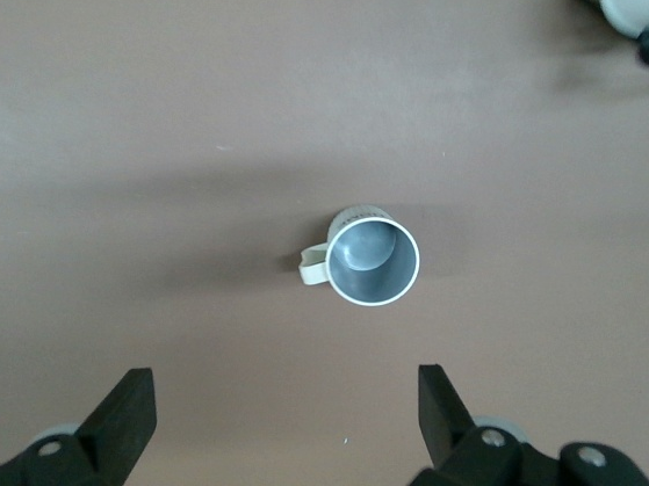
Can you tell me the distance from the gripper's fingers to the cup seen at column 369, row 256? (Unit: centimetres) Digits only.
34.0

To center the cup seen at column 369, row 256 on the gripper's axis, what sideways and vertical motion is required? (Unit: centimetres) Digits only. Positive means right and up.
[7.2, -3.1]

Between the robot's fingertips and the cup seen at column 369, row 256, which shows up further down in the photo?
the robot's fingertips

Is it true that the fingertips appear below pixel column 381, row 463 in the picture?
no

